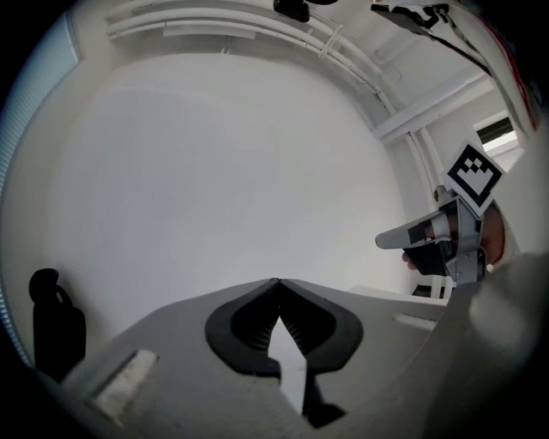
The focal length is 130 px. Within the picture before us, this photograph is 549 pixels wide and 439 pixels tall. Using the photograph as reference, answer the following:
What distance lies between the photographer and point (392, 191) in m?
0.988

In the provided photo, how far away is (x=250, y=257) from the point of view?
0.430m

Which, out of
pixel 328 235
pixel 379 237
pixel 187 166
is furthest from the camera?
pixel 328 235

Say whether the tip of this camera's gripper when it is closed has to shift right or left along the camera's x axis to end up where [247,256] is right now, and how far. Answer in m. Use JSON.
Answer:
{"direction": "left", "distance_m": 0.105}

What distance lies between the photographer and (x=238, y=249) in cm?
42.1

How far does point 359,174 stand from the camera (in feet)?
2.569

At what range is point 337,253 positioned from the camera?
0.586 metres

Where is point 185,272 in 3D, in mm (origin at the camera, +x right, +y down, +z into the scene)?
(-284, 176, 342)

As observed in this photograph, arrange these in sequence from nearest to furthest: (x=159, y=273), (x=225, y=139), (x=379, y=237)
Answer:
(x=379, y=237)
(x=159, y=273)
(x=225, y=139)

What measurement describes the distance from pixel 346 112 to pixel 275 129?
37.52 inches

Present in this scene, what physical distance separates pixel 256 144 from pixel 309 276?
0.611 meters

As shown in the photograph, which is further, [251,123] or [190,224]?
[251,123]

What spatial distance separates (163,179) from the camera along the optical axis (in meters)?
0.357

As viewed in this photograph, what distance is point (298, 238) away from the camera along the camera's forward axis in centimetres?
51.5

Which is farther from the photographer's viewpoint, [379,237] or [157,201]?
[157,201]

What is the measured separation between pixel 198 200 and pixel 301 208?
1.309 ft

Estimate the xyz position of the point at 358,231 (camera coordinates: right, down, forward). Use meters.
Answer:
(0.476, 0.089, 0.672)

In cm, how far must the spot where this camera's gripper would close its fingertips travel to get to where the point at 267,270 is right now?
36.6

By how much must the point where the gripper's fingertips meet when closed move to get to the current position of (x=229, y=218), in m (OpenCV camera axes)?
(-0.166, -0.048, 0.318)

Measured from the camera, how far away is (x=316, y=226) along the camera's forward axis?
1.835 ft

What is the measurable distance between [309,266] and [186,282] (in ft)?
1.505

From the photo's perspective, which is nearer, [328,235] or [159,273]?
[159,273]

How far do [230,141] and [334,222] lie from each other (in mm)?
601

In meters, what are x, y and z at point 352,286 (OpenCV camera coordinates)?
(0.417, 0.384, 0.595)

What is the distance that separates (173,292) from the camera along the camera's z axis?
12.28 inches

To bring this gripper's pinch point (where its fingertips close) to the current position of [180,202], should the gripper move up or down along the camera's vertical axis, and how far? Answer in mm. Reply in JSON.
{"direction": "up", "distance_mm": 99}

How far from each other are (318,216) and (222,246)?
1.382 feet
